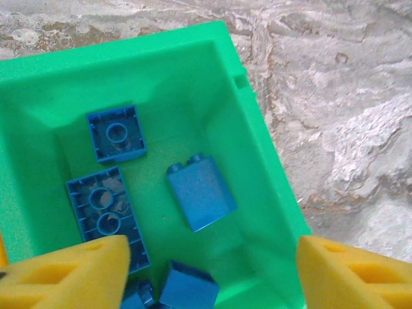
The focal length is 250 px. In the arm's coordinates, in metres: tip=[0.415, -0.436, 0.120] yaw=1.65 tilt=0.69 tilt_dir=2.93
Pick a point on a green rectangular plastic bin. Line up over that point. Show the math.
Green rectangular plastic bin: at (193, 71)
Spot straight below the gripper: (183, 230)
Offset right in the image ≈ -0.003 m
Offset up in the image ≈ 0.093 m
Image right, in the arm's axes = (cos(yaw), sin(yaw)) = (cos(1.65), sin(1.65)) = (-0.079, 0.997)
Image up, in the arm's axes = (-sin(yaw), cos(yaw)) = (-0.997, -0.079)
Move = offset right * image right + offset up * image up = -0.003 * (-0.079, 0.997) + 0.093 * (-0.997, -0.079) = (-0.092, -0.010) m
New position = tip + move = (0.415, -0.436) + (-0.092, -0.010) = (0.323, -0.446) m
Distance to move = sqrt((-0.092)^2 + (-0.010)^2) = 0.093 m
Lined up before the move (within 0.02 m)? 0.093 >= 0.02, so no
